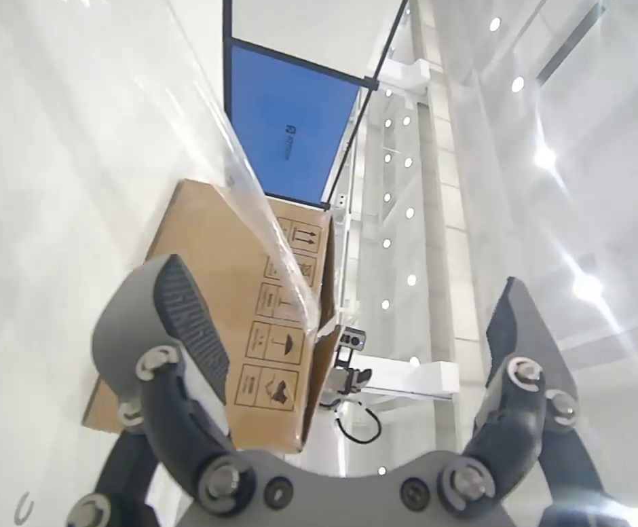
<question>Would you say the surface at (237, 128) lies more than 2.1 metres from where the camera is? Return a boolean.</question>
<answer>True</answer>
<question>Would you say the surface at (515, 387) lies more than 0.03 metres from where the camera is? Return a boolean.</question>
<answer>True</answer>
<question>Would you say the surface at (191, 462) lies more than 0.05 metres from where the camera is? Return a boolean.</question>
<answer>True</answer>
